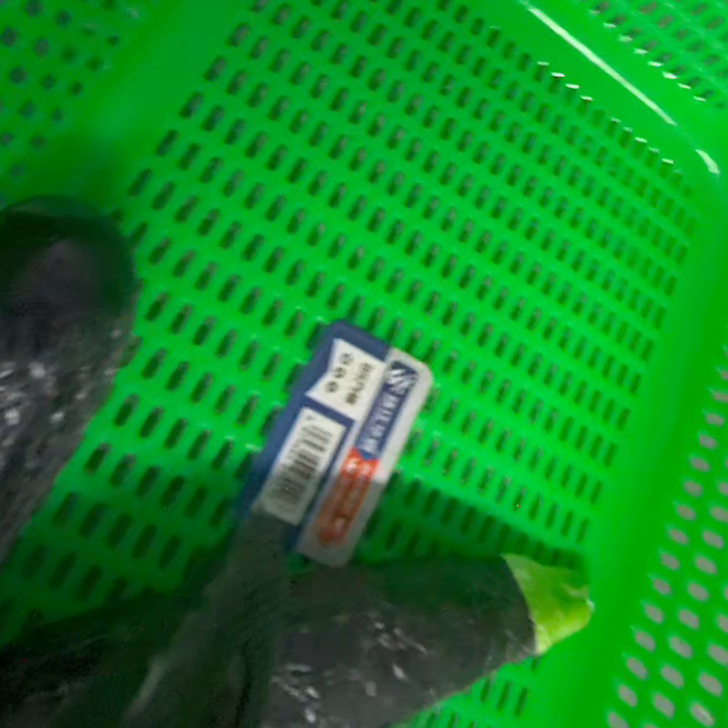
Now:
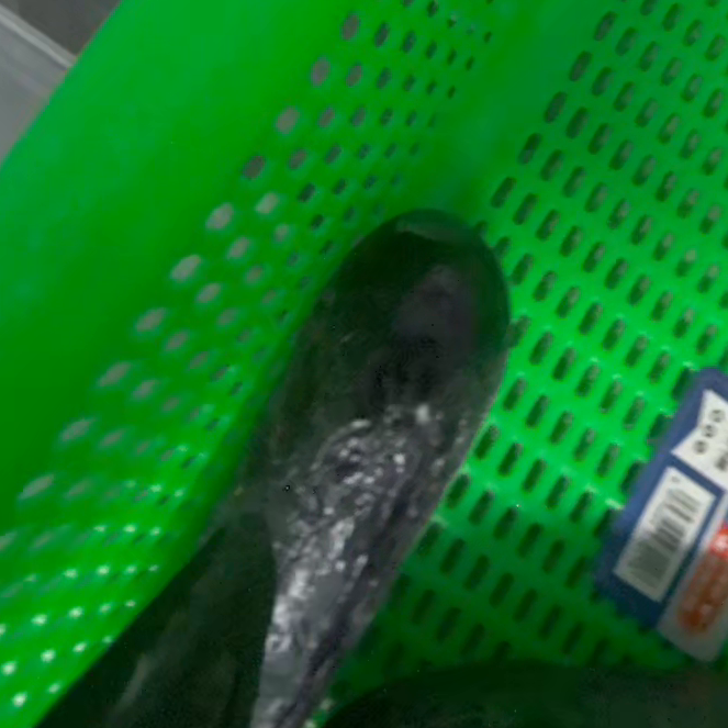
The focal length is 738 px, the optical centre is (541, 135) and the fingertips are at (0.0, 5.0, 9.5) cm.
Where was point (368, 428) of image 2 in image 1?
out of view
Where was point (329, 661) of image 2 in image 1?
out of view
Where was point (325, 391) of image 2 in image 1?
out of view
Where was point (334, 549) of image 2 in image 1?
out of view
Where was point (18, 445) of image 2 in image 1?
out of view
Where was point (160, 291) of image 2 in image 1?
out of view
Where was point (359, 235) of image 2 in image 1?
out of view
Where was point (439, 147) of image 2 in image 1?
[68, 140]
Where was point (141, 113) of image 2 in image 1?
out of view
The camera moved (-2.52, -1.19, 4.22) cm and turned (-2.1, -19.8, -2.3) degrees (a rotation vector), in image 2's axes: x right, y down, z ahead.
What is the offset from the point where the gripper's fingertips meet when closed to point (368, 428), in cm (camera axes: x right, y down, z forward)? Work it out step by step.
Match in image 1: out of view, so can't triangulate
Depth ≈ 13.1 cm
Right of the camera ≈ -3.1 cm
Down from the camera ≈ 4.9 cm
Offset = (right, down, depth) - fingertips = (-3.1, 4.9, 13.1) - (0.0, 5.0, 9.5) = (-3.1, -0.1, 3.6) cm
If I closed now, would that point be between the fingertips? no
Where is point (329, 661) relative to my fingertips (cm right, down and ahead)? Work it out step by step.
Match in image 1: out of view, so can't triangulate
Depth ≈ 13.2 cm
Right of the camera ≈ -3.8 cm
Down from the camera ≈ 8.8 cm
Offset = (right, down, depth) - fingertips = (-3.8, 8.8, 13.2) - (0.0, 5.0, 9.5) = (-3.8, 3.8, 3.7) cm
If I closed now, would that point be between the fingertips? no
